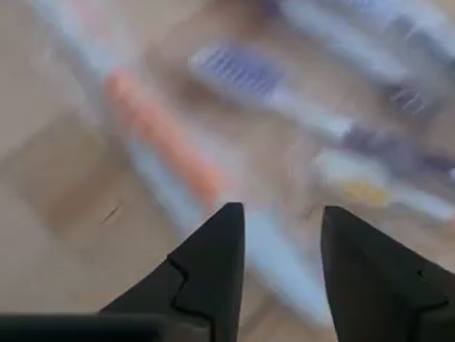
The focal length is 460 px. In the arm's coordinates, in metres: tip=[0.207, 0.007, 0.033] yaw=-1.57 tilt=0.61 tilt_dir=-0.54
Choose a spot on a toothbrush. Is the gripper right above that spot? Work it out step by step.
Toothbrush: pixel (242, 75)
Spot straight below the gripper: (216, 223)
Error right in the picture ≈ 0.009 m
Error up in the picture ≈ 0.054 m
Picture right, in the arm's axes = (cos(yaw), sin(yaw)) = (cos(-1.57), sin(-1.57)) = (0.001, -1.000)
Picture up, in the arm's axes = (-sin(yaw), cos(yaw)) = (1.000, 0.001)
Move = error right × picture right + error up × picture up = 0.009 × (0.001, -1.000) + 0.054 × (1.000, 0.001) = (0.054, -0.009) m
New position = tip + move = (0.207, 0.007) + (0.054, -0.009) = (0.261, -0.002) m
Distance to move = √(0.054² + (-0.009)²) = 0.055 m
Lined up (within 0.02 m)? 0.055 ≥ 0.02, so no
